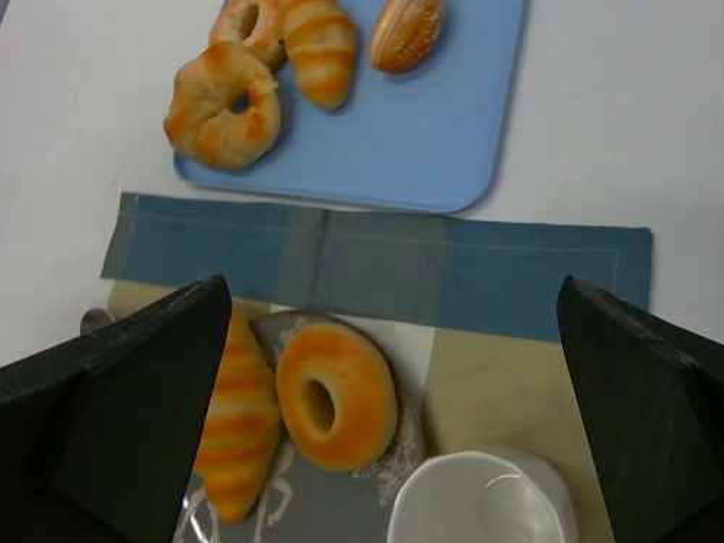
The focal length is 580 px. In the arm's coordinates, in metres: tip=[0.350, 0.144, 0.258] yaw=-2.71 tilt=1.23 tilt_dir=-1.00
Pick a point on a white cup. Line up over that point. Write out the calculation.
White cup: pixel (490, 501)
Where the gripper would land: (535, 363)
Gap right in the picture ≈ -0.031 m
Gap up in the picture ≈ -0.082 m
Picture right, in the arm's axes = (cos(yaw), sin(yaw)) = (cos(-2.71), sin(-2.71)) = (-0.908, -0.418)
Picture up, in the arm's axes = (-sin(yaw), cos(yaw)) = (0.418, -0.908)
Move = gap right × picture right + gap up × picture up = -0.031 × (-0.908, -0.418) + (-0.082) × (0.418, -0.908) = (-0.006, 0.087) m
New position = tip + move = (0.350, 0.144) + (-0.006, 0.087) = (0.344, 0.231) m
Length of the move = √((-0.006)² + 0.087²) = 0.087 m
Already lined up (within 0.02 m)? 0.087 ≥ 0.02, so no
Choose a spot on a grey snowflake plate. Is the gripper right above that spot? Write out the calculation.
Grey snowflake plate: pixel (312, 511)
Where the gripper would land: (535, 363)
Gap right in the picture ≈ -0.157 m
Gap up in the picture ≈ -0.095 m
Picture right, in the arm's axes = (cos(yaw), sin(yaw)) = (cos(-2.71), sin(-2.71)) = (-0.908, -0.418)
Picture up, in the arm's axes = (-sin(yaw), cos(yaw)) = (0.418, -0.908)
Move = gap right × picture right + gap up × picture up = -0.157 × (-0.908, -0.418) + (-0.095) × (0.418, -0.908) = (0.103, 0.152) m
New position = tip + move = (0.350, 0.144) + (0.103, 0.152) = (0.453, 0.296) m
Length of the move = √(0.103² + 0.152²) = 0.184 m
Lined up (within 0.02 m)? 0.184 ≥ 0.02, so no
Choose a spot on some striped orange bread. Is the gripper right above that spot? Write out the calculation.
Striped orange bread: pixel (318, 28)
Where the gripper would land: (535, 363)
Gap right in the picture ≈ -0.149 m
Gap up in the picture ≈ 0.272 m
Picture right, in the arm's axes = (cos(yaw), sin(yaw)) = (cos(-2.71), sin(-2.71)) = (-0.908, -0.418)
Picture up, in the arm's axes = (-sin(yaw), cos(yaw)) = (0.418, -0.908)
Move = gap right × picture right + gap up × picture up = -0.149 × (-0.908, -0.418) + 0.272 × (0.418, -0.908) = (0.249, -0.185) m
New position = tip + move = (0.350, 0.144) + (0.249, -0.185) = (0.599, -0.041) m
Length of the move = √(0.249² + (-0.185)²) = 0.310 m
Lined up (within 0.02 m)? 0.310 ≥ 0.02, so no
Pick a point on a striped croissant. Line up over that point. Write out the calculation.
Striped croissant: pixel (241, 434)
Where the gripper would land: (535, 363)
Gap right in the picture ≈ -0.190 m
Gap up in the picture ≈ -0.045 m
Picture right, in the arm's axes = (cos(yaw), sin(yaw)) = (cos(-2.71), sin(-2.71)) = (-0.908, -0.418)
Picture up, in the arm's axes = (-sin(yaw), cos(yaw)) = (0.418, -0.908)
Move = gap right × picture right + gap up × picture up = -0.190 × (-0.908, -0.418) + (-0.045) × (0.418, -0.908) = (0.154, 0.120) m
New position = tip + move = (0.350, 0.144) + (0.154, 0.120) = (0.504, 0.264) m
Length of the move = √(0.154² + 0.120²) = 0.195 m
Already lined up (within 0.02 m)? 0.195 ≥ 0.02, so no
